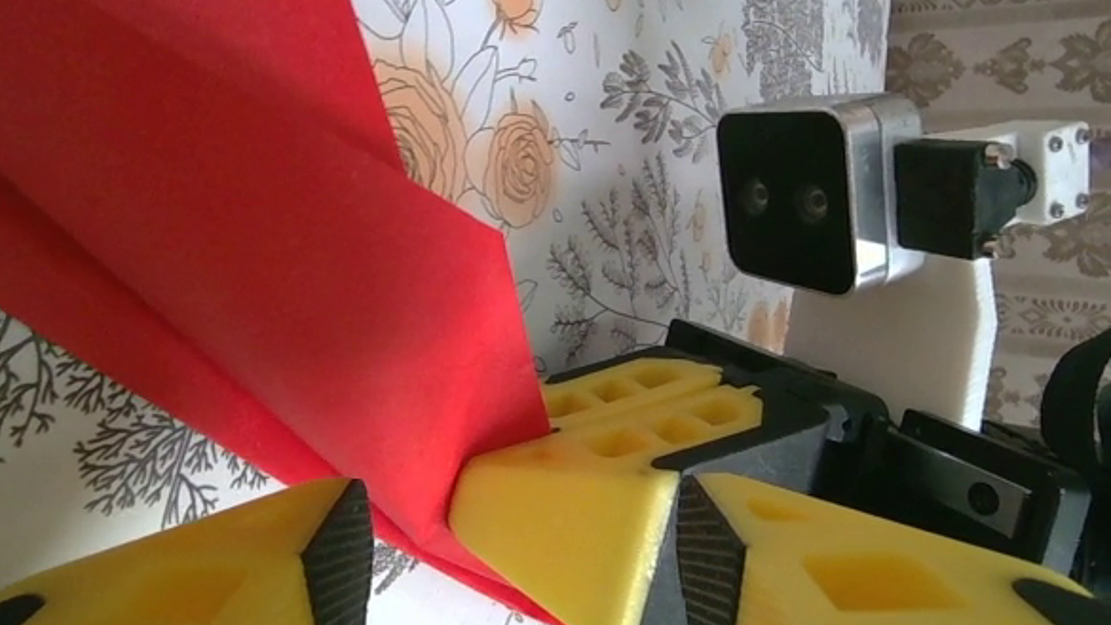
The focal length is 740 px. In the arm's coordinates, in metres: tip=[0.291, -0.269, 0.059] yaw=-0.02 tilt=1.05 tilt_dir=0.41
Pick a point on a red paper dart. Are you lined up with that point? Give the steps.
Red paper dart: at (337, 293)
Spot straight below the gripper: (319, 452)
Error right in the picture ≈ 0.000 m
Error up in the picture ≈ 0.025 m
Picture right, in the arm's axes = (cos(yaw), sin(yaw)) = (cos(-0.02), sin(-0.02)) = (1.000, -0.020)
Picture up, in the arm's axes = (-sin(yaw), cos(yaw)) = (0.020, 1.000)
Move = error right × picture right + error up × picture up = 0.000 × (1.000, -0.020) + 0.025 × (0.020, 1.000) = (0.001, 0.025) m
Target = tip + move = (0.291, -0.269) + (0.001, 0.025) = (0.292, -0.244) m
Length of the move = √(0.001² + 0.025²) = 0.025 m
Lined up (within 0.02 m)? 0.025 ≥ 0.02, so no
